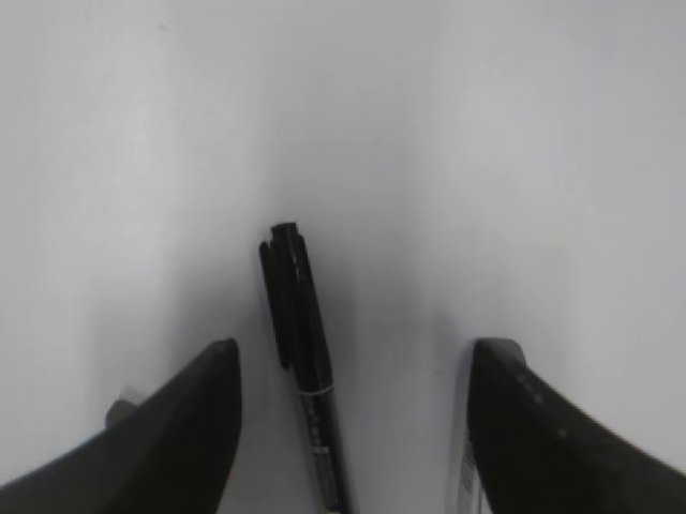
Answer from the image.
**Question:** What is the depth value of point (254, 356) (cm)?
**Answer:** 16.0 cm

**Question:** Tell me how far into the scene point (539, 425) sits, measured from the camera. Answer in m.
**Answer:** 0.083 m

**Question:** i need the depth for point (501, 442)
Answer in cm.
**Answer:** 9.9 cm

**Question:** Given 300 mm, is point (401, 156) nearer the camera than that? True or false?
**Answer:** True

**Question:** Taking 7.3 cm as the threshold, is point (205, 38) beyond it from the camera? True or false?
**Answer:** True

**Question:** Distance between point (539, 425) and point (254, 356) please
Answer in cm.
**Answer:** 9.6 cm

